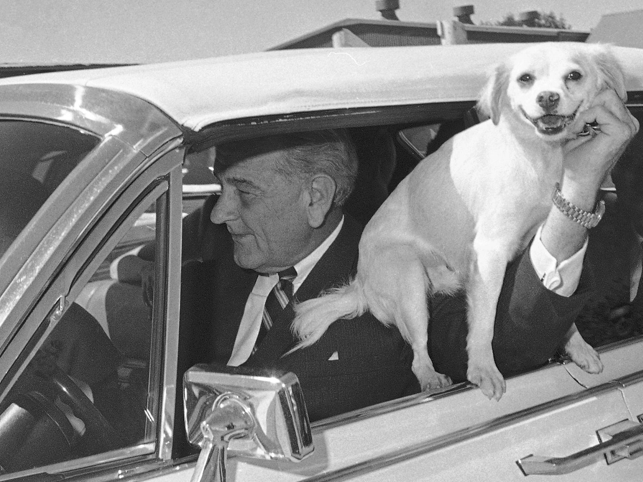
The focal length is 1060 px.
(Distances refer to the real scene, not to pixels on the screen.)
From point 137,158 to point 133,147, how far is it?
0.02 meters

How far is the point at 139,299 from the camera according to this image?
1.99m

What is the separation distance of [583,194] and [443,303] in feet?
1.44

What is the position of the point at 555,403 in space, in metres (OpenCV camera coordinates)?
(0.44, 0.31, 2.03)

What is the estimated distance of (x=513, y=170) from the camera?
2.13 m

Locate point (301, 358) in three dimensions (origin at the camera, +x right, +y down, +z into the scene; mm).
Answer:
(-40, 240, 2150)

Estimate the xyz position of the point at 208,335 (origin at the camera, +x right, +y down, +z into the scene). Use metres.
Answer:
(-0.24, 0.20, 2.21)

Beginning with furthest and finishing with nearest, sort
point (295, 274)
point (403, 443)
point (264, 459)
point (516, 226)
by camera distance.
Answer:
point (295, 274) → point (516, 226) → point (403, 443) → point (264, 459)

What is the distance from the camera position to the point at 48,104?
175cm

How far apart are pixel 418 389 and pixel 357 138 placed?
29.0 inches

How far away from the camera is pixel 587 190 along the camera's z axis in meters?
2.05

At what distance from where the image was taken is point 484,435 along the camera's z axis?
1894 millimetres

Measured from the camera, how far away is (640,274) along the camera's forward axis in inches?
92.7

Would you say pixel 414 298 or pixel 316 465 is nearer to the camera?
pixel 316 465

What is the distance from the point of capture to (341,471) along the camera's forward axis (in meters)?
1.71

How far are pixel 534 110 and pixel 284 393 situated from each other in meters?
0.90

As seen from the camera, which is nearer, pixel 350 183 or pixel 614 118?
pixel 614 118

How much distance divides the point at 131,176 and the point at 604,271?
113cm

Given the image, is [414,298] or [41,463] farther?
[414,298]

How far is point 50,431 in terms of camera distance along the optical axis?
1640 mm

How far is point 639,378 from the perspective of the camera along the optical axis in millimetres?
2167

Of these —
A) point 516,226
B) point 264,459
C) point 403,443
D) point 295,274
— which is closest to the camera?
point 264,459

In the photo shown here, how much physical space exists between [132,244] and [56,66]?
16.4 m
